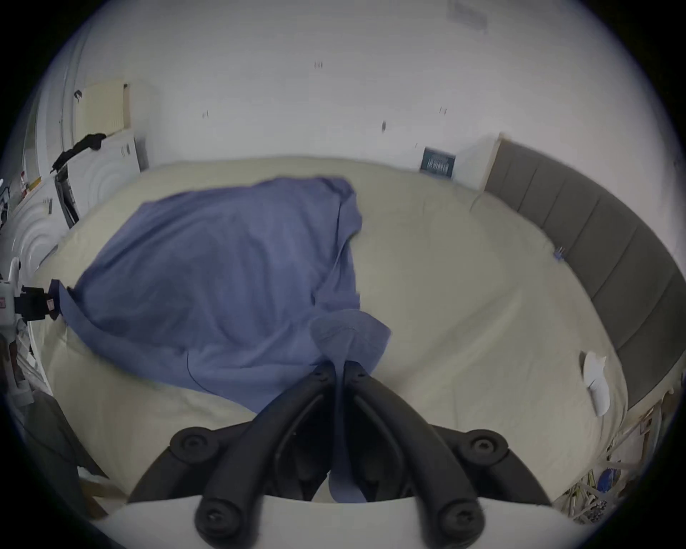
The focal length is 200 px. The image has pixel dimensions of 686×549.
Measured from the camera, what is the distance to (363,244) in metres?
0.330

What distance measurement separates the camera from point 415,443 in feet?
0.146

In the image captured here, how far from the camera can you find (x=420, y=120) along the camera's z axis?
743 millimetres

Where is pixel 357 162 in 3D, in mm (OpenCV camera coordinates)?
(66, -519, 845)

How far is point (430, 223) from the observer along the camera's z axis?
414mm

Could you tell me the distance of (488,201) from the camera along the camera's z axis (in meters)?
0.649

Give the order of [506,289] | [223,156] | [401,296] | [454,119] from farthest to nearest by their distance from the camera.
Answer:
[223,156] > [454,119] > [506,289] > [401,296]

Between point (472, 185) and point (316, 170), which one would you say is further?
point (472, 185)

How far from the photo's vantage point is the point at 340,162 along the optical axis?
806 mm

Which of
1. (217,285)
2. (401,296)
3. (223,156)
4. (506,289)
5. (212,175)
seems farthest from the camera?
(223,156)

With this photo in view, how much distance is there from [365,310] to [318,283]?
65 mm

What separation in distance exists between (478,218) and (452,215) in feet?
0.346

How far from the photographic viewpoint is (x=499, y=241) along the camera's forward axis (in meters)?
0.404

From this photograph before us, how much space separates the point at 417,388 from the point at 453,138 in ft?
3.634

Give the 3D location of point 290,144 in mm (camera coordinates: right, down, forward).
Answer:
(-266, -657, 864)

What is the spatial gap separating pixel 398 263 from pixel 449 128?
0.938m

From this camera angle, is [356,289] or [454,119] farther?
[454,119]

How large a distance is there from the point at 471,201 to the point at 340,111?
70.3cm

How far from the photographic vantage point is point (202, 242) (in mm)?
275

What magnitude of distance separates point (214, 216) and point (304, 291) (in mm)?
257

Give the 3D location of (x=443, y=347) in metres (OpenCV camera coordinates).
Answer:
(0.116, 0.084, 0.207)

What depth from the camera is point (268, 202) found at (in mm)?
362

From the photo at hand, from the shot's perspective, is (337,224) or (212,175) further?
(212,175)
